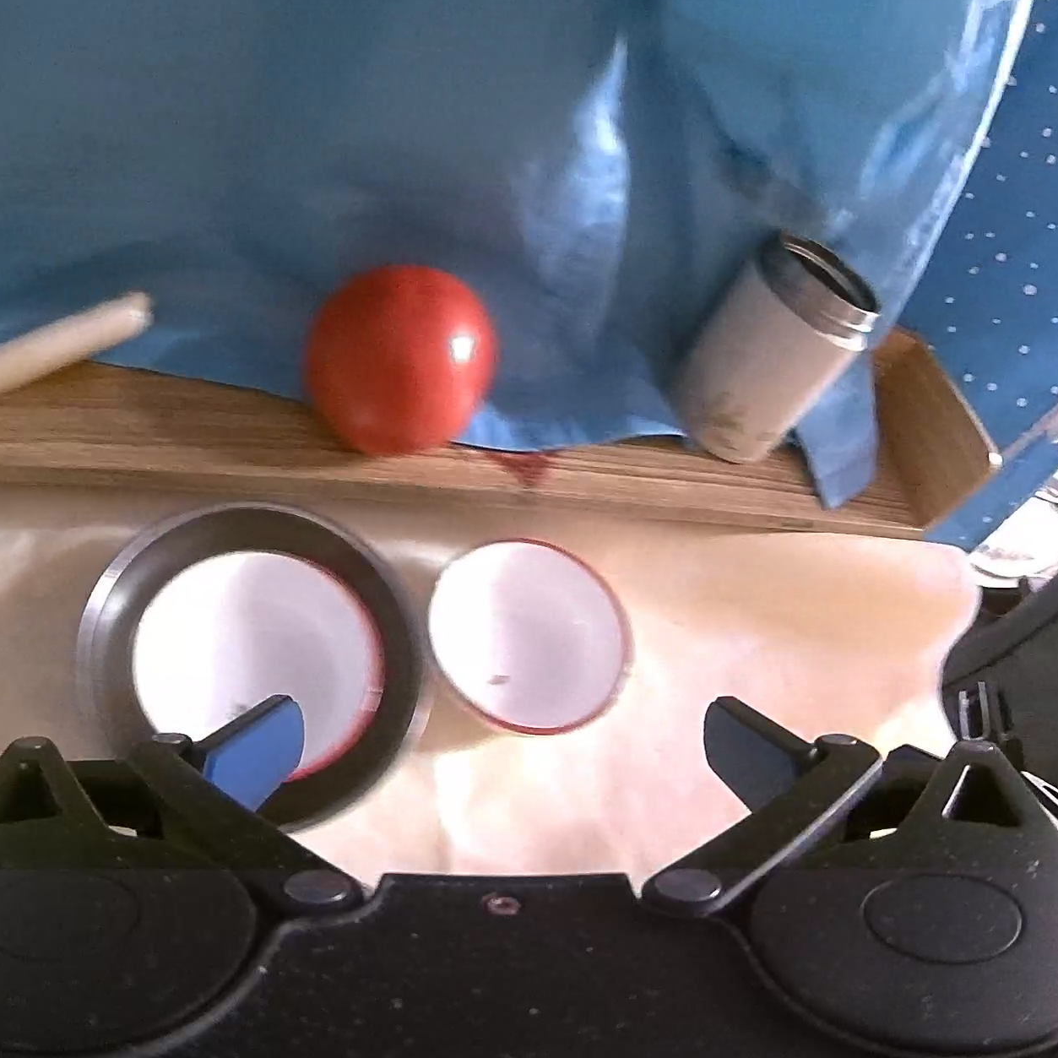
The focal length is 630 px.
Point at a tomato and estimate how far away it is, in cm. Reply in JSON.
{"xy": [400, 360], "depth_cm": 20.4}
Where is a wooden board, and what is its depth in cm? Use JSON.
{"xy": [85, 425], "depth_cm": 21.2}
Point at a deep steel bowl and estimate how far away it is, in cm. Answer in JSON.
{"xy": [160, 551], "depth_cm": 21.3}
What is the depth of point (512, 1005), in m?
0.043
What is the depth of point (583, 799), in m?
0.259
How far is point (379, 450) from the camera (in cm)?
23.3
